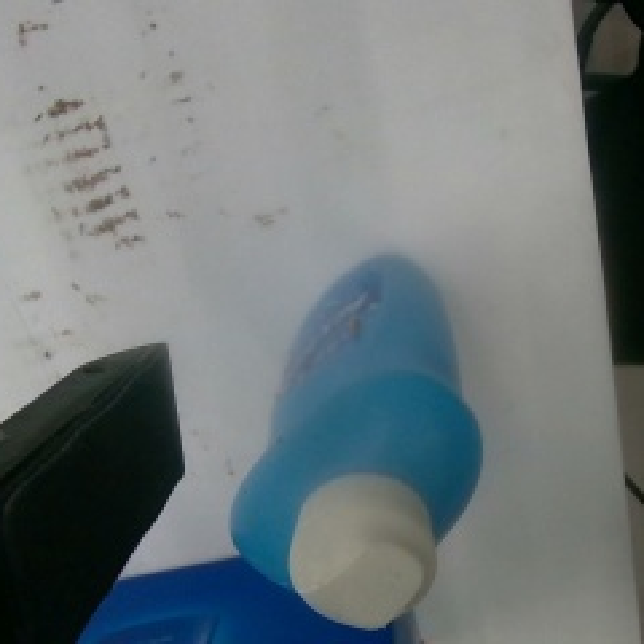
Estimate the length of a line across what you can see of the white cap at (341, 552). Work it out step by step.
Physical size ≈ 3.1 cm
Edge pixels: (291, 552), (433, 552)
Apparent size = 433 - 291 = 142 px
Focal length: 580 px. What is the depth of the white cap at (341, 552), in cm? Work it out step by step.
Depth = focal length × physical size / apparent size = 580 × 3.1 / 142 = 12.7 cm
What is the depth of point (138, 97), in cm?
26.8
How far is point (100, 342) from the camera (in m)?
0.303
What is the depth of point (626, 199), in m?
0.355
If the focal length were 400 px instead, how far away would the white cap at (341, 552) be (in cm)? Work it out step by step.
Depth = focal length × physical size / apparent size = 400 × 3.1 / 142 = 8.7 cm
